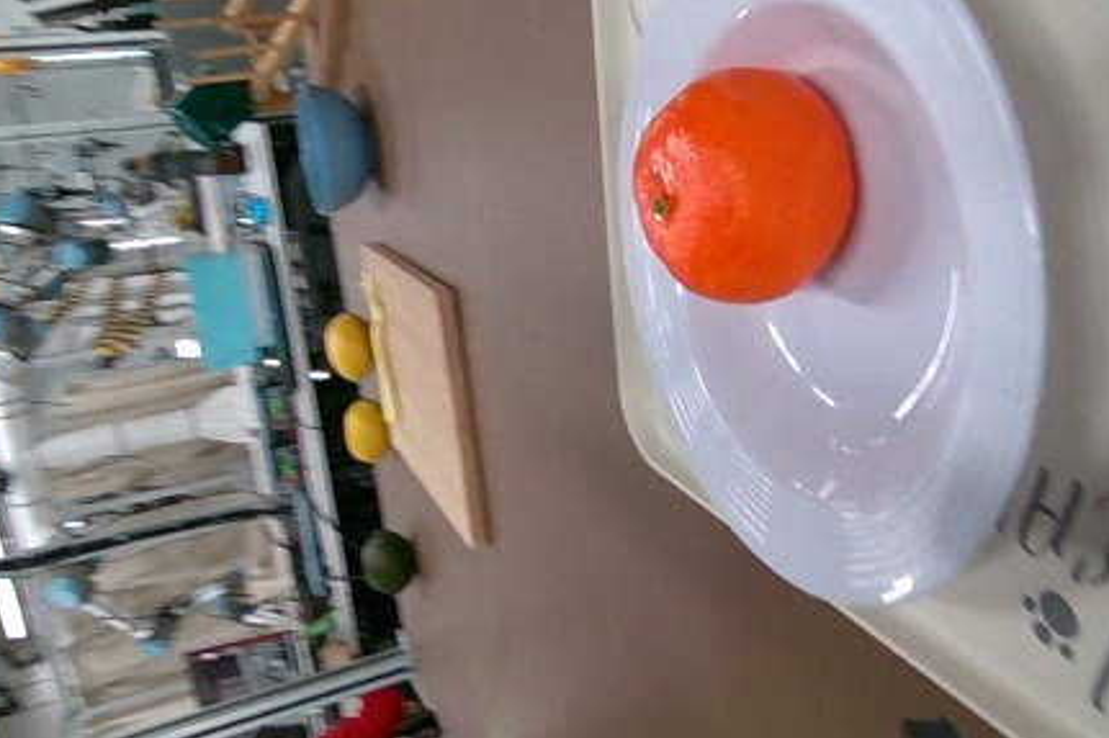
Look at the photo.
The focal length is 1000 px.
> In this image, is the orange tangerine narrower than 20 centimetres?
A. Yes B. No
A.
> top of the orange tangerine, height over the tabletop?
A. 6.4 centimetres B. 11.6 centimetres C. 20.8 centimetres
A.
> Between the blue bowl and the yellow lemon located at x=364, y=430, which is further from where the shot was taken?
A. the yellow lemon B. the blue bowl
A.
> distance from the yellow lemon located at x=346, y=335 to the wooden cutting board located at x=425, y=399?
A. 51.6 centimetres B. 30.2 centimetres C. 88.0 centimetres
B.
